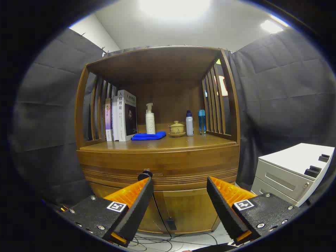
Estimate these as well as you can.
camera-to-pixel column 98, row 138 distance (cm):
47.0
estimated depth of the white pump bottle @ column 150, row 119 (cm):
56.0
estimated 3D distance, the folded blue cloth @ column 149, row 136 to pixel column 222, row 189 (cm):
44.1
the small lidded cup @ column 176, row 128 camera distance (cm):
52.6
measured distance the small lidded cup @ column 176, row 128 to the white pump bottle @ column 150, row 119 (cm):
14.1
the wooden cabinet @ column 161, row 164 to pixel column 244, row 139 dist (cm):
105.8
